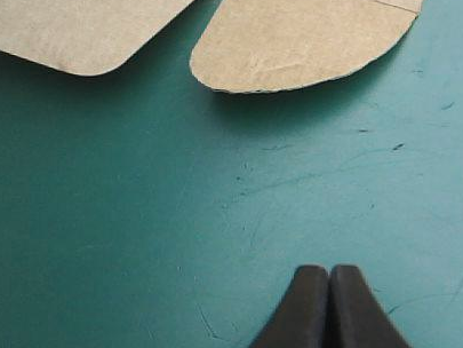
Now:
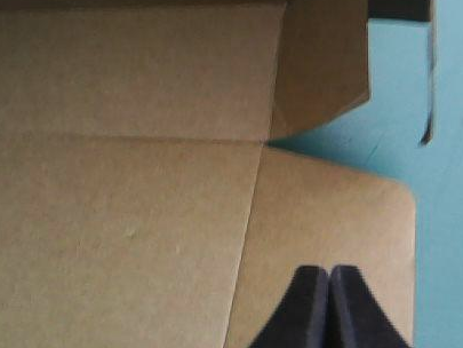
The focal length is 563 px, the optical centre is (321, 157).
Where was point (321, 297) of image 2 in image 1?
on the gripper
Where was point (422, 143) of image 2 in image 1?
out of view
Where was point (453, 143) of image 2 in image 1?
out of view
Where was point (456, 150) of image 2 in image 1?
out of view
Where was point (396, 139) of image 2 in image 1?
out of view
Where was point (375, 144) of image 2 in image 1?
out of view
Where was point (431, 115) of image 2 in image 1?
out of view
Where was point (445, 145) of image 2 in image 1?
out of view
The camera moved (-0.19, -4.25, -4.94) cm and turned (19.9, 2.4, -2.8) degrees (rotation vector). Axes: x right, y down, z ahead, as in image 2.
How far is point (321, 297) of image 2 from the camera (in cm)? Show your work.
Match in image 1: it moves with the camera, so can't triangulate
Depth ≈ 10.2 cm
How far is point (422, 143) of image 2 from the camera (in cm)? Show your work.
Match in image 1: out of view, so can't triangulate
Depth ≈ 41.3 cm
